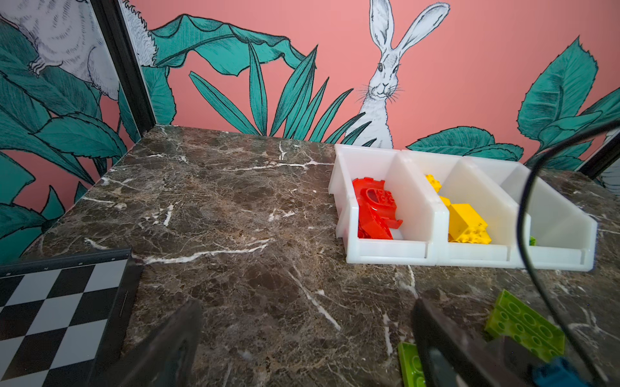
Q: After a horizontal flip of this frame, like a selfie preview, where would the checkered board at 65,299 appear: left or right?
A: right
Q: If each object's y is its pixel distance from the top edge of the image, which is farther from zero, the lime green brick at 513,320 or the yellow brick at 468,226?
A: the lime green brick
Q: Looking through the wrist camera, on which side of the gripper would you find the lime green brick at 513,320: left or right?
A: right
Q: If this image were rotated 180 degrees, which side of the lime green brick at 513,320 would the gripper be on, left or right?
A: right
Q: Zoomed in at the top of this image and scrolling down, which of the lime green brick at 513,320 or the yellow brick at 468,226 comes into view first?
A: the yellow brick
